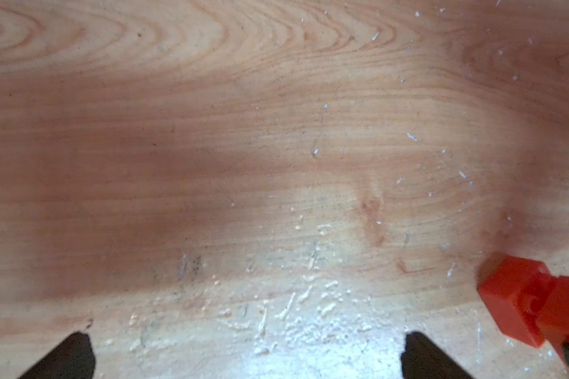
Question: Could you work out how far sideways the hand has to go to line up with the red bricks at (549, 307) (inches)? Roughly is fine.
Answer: 6 right

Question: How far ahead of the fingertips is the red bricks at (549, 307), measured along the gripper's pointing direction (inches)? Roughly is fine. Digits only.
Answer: 2

